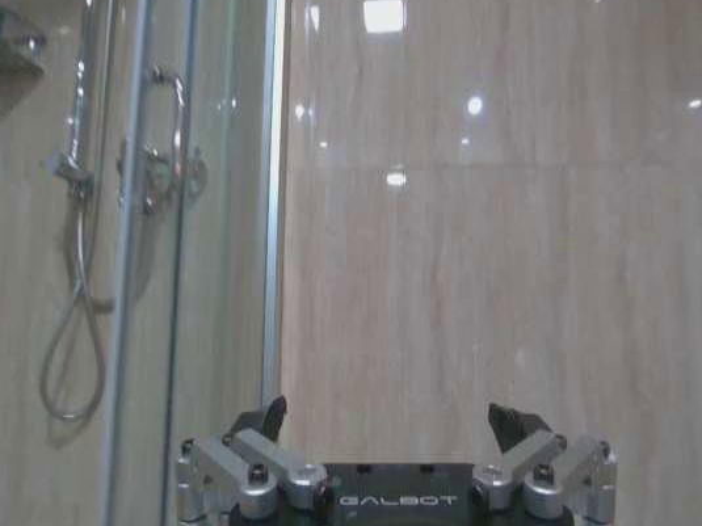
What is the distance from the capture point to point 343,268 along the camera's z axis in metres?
0.852

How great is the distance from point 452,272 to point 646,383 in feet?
1.238

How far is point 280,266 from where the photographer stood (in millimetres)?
858

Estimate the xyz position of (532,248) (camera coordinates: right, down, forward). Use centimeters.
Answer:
(34.9, -2.1, 81.3)

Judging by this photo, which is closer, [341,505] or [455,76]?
[341,505]

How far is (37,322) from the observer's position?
0.924 metres

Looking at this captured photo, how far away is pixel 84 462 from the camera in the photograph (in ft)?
2.815

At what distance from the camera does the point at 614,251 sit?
0.792 meters

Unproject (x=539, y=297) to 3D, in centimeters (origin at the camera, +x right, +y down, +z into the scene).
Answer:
(35.6, 4.9, 79.3)

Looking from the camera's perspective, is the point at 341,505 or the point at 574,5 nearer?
the point at 341,505

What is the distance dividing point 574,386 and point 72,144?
1085 millimetres

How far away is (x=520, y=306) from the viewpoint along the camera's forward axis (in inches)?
31.28

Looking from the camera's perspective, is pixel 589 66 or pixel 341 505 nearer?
pixel 341 505

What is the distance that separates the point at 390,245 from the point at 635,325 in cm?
47.0

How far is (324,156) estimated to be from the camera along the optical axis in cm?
90.0

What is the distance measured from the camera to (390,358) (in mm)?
807

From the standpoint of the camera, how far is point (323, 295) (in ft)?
2.776

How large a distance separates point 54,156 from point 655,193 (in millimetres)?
1205

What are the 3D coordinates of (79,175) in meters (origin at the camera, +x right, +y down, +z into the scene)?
(-0.586, -0.141, 0.952)

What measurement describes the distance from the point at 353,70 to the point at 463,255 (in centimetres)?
37.6
